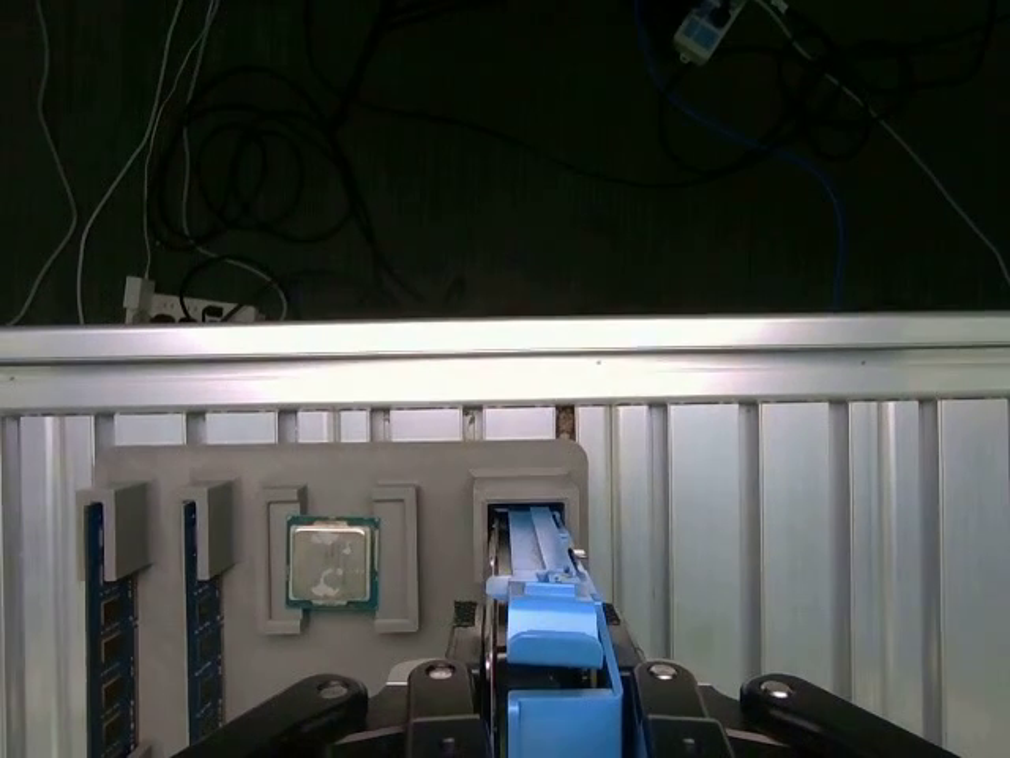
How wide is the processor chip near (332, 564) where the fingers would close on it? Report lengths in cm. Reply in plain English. From the image, the width of the processor chip near (332, 564) is estimated at 3.7 centimetres.
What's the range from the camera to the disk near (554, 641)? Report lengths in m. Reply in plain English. The disk near (554, 641) sits 0.119 metres from the camera.
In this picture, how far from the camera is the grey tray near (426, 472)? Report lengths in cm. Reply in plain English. The z-distance from the camera to the grey tray near (426, 472) is 26.1 centimetres.
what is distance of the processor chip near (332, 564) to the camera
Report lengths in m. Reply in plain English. In camera coordinates, the processor chip near (332, 564) has a depth of 0.248 metres.
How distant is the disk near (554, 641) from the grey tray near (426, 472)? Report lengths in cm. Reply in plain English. Between the grey tray near (426, 472) and the disk near (554, 641), the distance is 14.9 centimetres.
